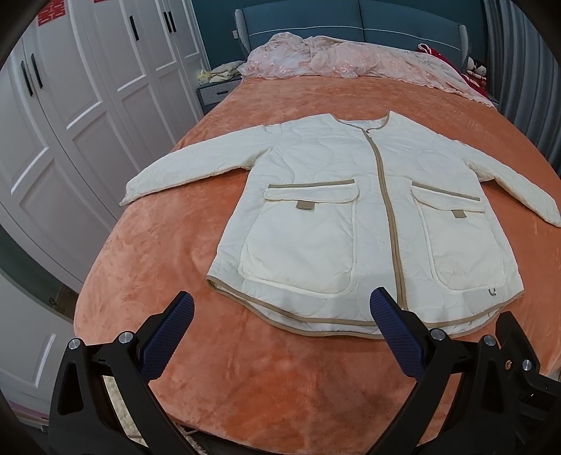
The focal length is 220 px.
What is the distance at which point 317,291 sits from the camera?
9.83 inches

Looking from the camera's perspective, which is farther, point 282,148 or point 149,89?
point 149,89

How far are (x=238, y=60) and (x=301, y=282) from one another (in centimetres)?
199.3

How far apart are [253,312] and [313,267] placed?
0.319 feet

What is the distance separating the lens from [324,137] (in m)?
0.471

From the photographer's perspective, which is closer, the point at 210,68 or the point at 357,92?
the point at 357,92

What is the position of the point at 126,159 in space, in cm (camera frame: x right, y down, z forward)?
(-87.6, -38.8, 95.1)

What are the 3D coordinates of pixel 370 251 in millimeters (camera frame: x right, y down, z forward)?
(121, 33, 273)

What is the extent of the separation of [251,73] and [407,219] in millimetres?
1391

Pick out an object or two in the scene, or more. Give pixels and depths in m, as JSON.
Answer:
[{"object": "cream quilted jacket", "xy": [336, 209], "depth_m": 0.326}, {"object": "orange bedspread", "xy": [182, 265], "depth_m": 0.329}]

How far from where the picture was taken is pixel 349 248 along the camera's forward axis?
0.918ft

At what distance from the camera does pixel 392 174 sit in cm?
36.1

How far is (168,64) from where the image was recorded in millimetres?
1088

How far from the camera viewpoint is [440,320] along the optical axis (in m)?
0.190

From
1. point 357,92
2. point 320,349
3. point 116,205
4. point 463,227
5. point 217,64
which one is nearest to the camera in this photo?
point 320,349

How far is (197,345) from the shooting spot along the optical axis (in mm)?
240

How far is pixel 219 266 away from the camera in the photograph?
286 millimetres

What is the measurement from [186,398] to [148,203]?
43.3 cm
